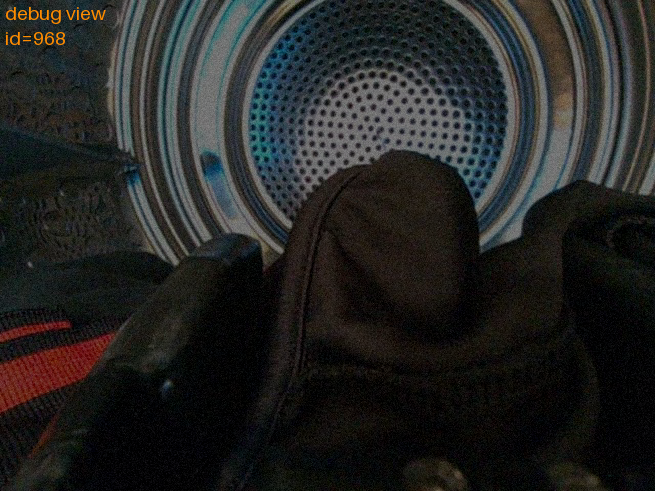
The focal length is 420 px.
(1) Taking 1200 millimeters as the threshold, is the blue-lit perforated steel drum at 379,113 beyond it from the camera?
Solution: No.
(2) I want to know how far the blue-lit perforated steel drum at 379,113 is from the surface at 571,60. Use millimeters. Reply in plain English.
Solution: approx 209 millimeters
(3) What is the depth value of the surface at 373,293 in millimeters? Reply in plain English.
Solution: Roughly 80 millimeters from the viewpoint.
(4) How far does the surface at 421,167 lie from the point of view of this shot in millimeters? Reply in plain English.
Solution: 88 millimeters.
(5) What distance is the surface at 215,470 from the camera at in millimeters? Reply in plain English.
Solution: It's about 67 millimeters away.
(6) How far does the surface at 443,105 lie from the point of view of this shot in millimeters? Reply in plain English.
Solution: That's 493 millimeters.
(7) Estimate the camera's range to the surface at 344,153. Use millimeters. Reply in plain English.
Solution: The depth is 519 millimeters.
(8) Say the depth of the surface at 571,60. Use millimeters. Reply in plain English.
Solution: Maybe 433 millimeters.
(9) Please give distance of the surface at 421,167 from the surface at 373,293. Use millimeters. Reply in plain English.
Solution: The distance is about 29 millimeters.
